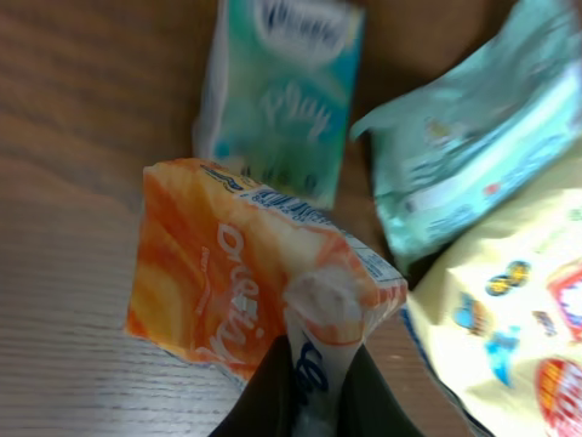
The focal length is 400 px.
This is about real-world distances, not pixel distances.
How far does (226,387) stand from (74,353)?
0.205ft

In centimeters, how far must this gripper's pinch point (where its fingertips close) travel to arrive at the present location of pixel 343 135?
8.1

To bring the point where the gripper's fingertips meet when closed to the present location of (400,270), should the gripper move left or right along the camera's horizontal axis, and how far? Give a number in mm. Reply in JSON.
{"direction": "right", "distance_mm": 46}

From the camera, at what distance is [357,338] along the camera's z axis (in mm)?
69

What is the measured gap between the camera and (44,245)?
0.15 m

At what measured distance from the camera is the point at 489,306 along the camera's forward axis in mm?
155

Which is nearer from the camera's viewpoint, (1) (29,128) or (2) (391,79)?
(1) (29,128)

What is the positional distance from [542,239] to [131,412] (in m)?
0.18

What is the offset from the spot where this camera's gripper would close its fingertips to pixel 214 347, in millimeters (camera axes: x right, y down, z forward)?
(-22, -3, 0)

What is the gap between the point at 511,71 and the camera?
0.501ft

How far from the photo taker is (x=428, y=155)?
14.0 cm

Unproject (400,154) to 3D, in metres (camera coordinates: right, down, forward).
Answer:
(0.040, -0.023, 0.142)

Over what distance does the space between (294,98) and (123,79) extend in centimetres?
6.9

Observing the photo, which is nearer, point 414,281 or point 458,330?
point 458,330

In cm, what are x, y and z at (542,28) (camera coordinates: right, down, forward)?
(9.7, -7.3, 14.6)

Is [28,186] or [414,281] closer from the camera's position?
[28,186]

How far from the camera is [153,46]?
0.15 meters

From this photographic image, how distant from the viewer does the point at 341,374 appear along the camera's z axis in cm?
7.3

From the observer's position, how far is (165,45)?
0.512 feet

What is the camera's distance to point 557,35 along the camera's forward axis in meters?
0.14

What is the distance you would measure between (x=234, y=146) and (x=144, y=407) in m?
0.12

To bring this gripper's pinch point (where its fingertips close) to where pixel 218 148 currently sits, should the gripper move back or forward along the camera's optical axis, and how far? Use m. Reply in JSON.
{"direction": "forward", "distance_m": 0.038}

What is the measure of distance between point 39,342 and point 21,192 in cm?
5.8

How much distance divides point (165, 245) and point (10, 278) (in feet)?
0.30

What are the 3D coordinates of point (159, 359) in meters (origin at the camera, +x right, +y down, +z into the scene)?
(-0.055, 0.059, 0.166)
